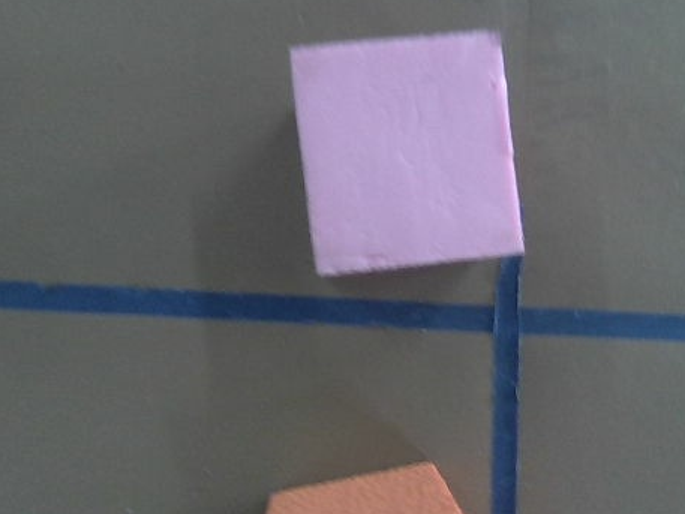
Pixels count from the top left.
How far is point [351, 294] from me, looking through this camera? Round it.
around 24 cm
What is the true 3D distance from point [559, 360] to point [288, 89]? Round it.
around 13 cm
Tell me how far into the scene point [62, 283] sits, measured from the camera. Round it.
around 24 cm
Along the viewing direction, how far away is point [288, 89]? Round it.
around 24 cm
